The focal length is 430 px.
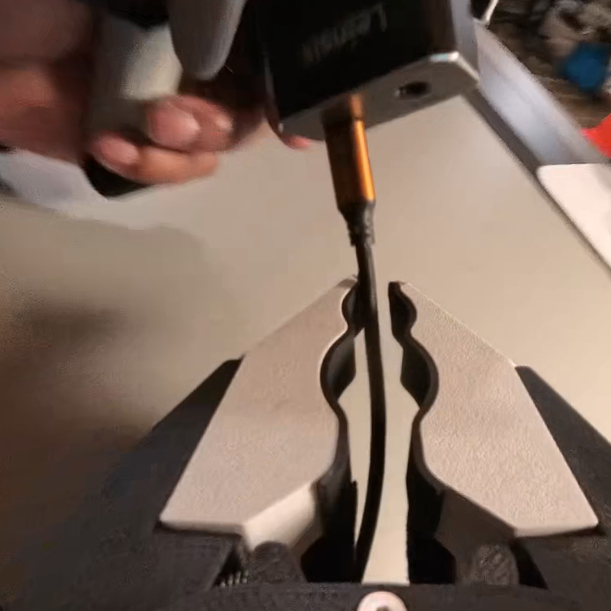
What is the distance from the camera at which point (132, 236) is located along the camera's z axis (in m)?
0.22

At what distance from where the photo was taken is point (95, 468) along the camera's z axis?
0.527ft

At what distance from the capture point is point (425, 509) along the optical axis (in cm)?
7.0

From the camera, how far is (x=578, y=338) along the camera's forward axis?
274 millimetres

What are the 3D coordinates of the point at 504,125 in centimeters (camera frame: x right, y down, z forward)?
(21.6, -19.1, 43.6)

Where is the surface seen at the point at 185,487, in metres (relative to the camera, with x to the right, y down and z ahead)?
(-0.018, 0.030, 0.073)

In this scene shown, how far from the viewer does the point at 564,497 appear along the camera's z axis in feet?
0.20

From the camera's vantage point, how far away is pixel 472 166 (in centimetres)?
36.4

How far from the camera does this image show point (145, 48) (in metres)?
0.16

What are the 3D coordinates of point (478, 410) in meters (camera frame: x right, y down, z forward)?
(0.035, 0.021, 0.080)

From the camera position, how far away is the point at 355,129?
115 mm

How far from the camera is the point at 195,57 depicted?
0.12 m
